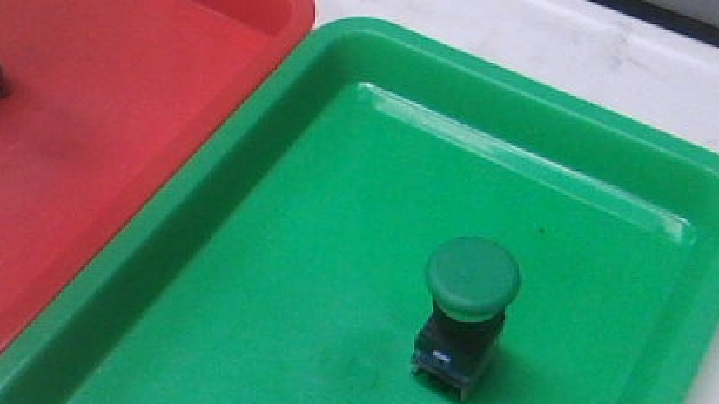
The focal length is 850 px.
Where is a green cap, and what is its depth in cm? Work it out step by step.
Location: (470, 272)
Edge pixels: (441, 247), (502, 308)
Size in the image = √((502 − 441)² + (308 − 247)²) = 86 px
Actual size ≈ 3.6 cm
Distance from the camera = focal length × actual size / size in the image = 850 × 3.6 / 86 = 35.6 cm
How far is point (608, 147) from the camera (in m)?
0.45
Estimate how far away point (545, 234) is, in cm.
44.8
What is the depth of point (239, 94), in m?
0.46
